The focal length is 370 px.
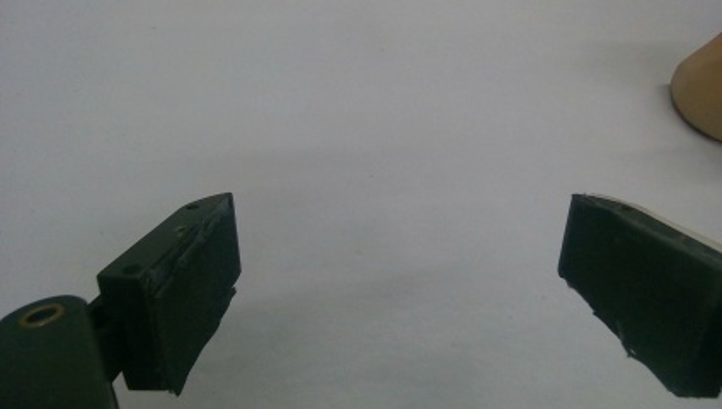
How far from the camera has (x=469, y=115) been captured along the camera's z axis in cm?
19.8

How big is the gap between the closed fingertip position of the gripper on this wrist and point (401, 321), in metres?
0.04

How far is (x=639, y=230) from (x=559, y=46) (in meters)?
0.23

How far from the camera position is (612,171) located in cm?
19.1

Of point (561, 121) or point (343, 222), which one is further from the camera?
point (561, 121)

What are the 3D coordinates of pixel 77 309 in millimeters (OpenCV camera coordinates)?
(-46, 17, 59)

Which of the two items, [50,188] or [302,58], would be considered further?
[302,58]

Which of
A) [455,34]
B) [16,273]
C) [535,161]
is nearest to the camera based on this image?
[16,273]

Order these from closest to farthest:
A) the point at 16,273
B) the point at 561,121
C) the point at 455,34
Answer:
the point at 16,273 < the point at 561,121 < the point at 455,34

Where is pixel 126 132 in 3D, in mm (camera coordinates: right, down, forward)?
(-97, -30, 153)

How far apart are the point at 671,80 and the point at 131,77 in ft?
1.05

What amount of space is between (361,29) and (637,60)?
0.671ft

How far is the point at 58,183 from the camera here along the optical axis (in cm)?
13.4

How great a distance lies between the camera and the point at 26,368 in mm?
49

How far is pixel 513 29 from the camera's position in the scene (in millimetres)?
263

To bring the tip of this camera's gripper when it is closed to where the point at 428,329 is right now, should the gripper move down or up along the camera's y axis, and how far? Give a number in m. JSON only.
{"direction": "down", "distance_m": 0.035}

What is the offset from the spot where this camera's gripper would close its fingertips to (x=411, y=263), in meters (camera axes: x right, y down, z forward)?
(0.009, 0.015, 0.026)

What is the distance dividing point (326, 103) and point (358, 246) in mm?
81

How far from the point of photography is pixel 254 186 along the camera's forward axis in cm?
14.7

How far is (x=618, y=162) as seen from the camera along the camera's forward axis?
195mm

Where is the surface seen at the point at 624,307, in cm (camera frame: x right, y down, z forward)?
(5.5, 2.2, 7.7)

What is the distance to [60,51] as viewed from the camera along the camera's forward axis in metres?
0.17

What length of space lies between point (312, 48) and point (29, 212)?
0.15 metres

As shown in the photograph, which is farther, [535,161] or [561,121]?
[561,121]

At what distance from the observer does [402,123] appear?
0.18 metres

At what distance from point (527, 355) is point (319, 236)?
0.08 meters

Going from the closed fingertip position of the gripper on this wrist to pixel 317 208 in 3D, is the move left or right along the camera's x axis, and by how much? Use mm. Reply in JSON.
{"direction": "left", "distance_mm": 27}
